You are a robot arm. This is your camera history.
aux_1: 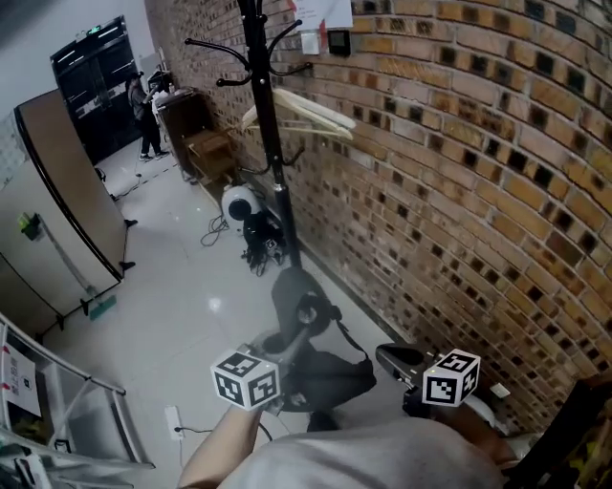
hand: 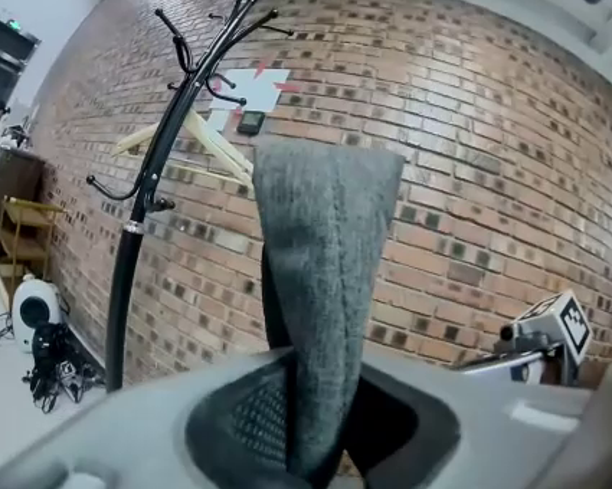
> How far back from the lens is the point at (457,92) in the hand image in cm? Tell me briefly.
Around 57.2 centimetres.
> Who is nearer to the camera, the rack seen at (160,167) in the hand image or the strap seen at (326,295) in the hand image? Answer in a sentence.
I'd say the strap.
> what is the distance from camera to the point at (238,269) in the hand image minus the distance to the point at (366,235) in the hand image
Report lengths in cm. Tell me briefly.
Looks like 60.7 centimetres.
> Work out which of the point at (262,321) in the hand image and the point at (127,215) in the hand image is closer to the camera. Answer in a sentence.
That would be the point at (262,321) in the hand image.
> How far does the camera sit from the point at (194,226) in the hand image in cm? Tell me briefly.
Approximately 73.7 centimetres.
